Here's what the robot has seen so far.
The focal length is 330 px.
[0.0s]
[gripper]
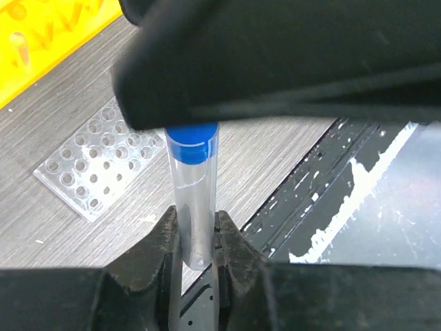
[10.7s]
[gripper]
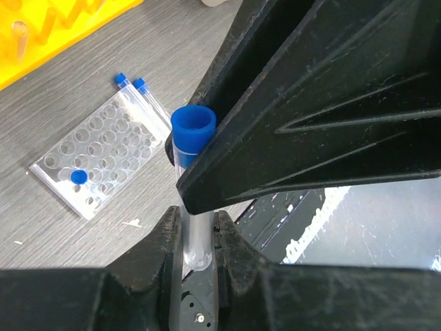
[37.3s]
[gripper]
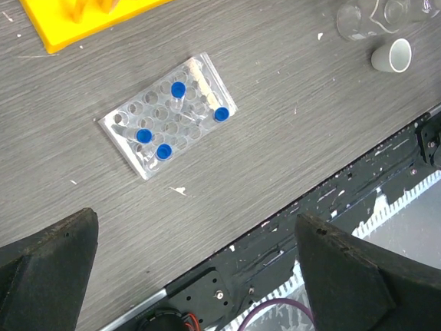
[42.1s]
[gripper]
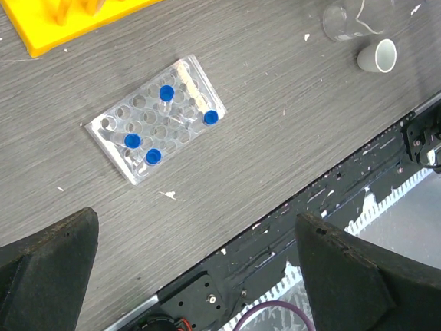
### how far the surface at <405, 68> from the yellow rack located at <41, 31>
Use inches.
about 21.3 in

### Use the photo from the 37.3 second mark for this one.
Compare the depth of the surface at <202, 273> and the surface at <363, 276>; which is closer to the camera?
the surface at <363, 276>

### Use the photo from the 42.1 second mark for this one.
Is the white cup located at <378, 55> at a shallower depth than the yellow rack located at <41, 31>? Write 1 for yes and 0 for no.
0

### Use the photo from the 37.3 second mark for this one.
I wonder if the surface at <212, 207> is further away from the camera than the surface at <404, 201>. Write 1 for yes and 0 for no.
0

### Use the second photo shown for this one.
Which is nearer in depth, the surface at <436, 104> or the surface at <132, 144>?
the surface at <436, 104>

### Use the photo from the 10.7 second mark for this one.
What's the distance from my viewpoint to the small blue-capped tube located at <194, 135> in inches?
about 3.5 in

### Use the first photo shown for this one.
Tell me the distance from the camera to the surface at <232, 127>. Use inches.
about 17.6 in

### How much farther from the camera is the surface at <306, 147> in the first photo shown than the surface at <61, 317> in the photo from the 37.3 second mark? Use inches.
15.8 in

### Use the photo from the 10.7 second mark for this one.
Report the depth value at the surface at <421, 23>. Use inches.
about 3.0 in

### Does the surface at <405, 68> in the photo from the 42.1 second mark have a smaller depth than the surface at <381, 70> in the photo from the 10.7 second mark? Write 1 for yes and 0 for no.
0

